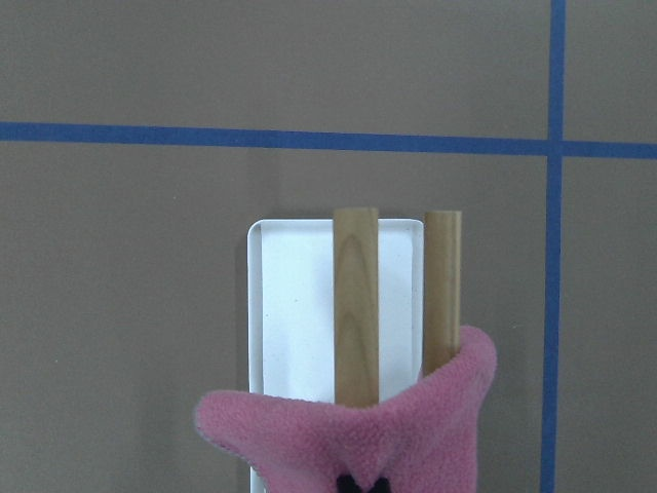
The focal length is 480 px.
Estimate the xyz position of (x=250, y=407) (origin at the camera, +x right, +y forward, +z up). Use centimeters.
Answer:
(-2.8, 17.2, -5.7)

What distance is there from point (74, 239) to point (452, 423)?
22.3cm

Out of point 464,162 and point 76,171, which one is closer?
point 76,171

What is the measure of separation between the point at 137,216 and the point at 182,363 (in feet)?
0.29

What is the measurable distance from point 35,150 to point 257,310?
151mm

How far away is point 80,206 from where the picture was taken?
26.7 centimetres

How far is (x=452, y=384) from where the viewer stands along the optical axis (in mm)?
162

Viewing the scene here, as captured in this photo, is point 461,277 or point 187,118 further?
point 461,277

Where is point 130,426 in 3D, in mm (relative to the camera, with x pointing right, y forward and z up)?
(-114, 275, -102)

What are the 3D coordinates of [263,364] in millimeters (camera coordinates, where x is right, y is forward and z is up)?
(-39, 283, -68)

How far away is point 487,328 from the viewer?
303mm

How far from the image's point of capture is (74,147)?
265 mm

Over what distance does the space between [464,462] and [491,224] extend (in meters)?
0.17

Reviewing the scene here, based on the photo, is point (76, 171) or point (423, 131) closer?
point (76, 171)

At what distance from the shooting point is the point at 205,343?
0.917 ft

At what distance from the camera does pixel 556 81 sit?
11.95 inches

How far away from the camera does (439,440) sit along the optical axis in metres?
0.16

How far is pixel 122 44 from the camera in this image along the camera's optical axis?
0.876 ft

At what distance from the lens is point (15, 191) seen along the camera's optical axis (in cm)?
26.2

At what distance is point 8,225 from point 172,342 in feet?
0.36

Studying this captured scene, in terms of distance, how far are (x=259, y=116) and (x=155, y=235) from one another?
3.59 inches
